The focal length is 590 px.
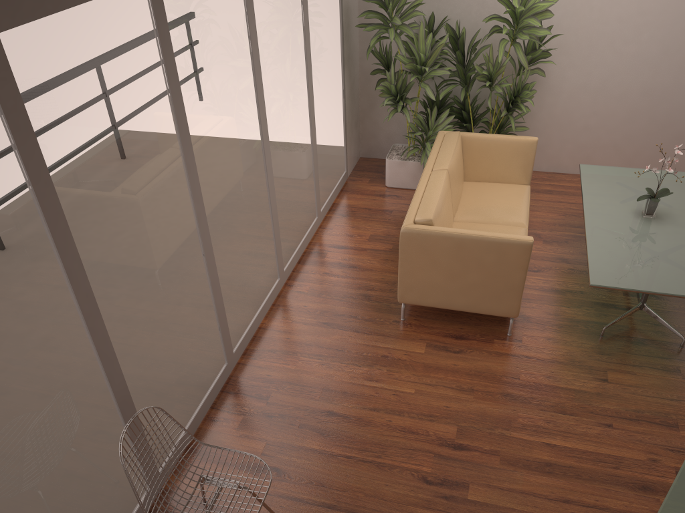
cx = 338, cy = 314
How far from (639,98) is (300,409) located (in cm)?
454

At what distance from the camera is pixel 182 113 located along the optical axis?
2.99 meters

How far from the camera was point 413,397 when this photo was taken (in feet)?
12.6

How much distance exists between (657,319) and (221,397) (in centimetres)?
310

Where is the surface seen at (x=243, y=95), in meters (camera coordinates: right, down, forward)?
(-0.58, -1.35, 3.65)

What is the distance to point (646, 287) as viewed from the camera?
3.73m

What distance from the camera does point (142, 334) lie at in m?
2.93

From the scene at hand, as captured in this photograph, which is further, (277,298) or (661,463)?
(277,298)

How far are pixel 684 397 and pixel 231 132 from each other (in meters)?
3.27

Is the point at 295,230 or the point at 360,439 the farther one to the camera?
the point at 295,230

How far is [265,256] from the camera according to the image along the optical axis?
4.38 metres

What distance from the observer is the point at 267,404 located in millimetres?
3824

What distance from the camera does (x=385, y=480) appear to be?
3332 millimetres

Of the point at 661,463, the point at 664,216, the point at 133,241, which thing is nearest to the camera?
the point at 133,241

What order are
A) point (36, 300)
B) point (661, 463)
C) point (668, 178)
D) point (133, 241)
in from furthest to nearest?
point (668, 178) → point (661, 463) → point (133, 241) → point (36, 300)

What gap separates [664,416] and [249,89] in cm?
328

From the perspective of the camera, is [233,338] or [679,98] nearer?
[233,338]

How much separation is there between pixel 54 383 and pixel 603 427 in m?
3.02

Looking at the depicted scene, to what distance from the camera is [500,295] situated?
4071 mm

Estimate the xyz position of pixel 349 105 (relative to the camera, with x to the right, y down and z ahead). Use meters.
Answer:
(0.12, -2.14, 6.07)

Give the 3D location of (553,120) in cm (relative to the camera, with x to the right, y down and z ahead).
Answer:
(219, -197, 601)

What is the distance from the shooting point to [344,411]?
376 centimetres

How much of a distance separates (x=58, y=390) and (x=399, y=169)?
14.5 feet
